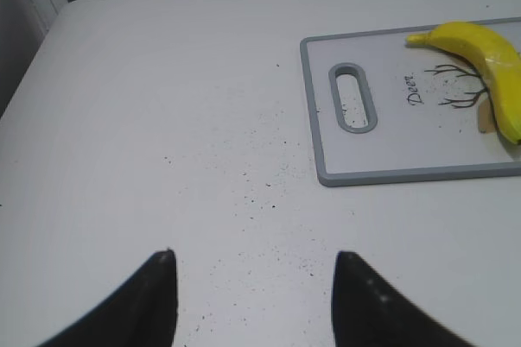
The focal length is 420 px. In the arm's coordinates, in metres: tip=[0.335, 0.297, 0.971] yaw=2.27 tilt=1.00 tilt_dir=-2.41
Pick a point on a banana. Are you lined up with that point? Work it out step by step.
Banana: pixel (487, 49)
Going straight down, the gripper lands: below the image
Offset right in the image ≈ 0.233 m
Offset up in the image ≈ 0.316 m
Image right, in the arm's axes = (cos(yaw), sin(yaw)) = (cos(2.27), sin(2.27)) = (-0.644, 0.765)
Image up, in the arm's axes = (-sin(yaw), cos(yaw)) = (-0.765, -0.644)
Move = offset right · image right + offset up · image up = 0.233 · (-0.644, 0.765) + 0.316 · (-0.765, -0.644) = (-0.392, -0.025) m
Target = tip + move = (0.335, 0.297) + (-0.392, -0.025) = (-0.057, 0.272) m
Distance to move = √((-0.392)² + (-0.025)²) = 0.393 m
Lined up (within 0.02 m)? 0.393 ≥ 0.02, so no
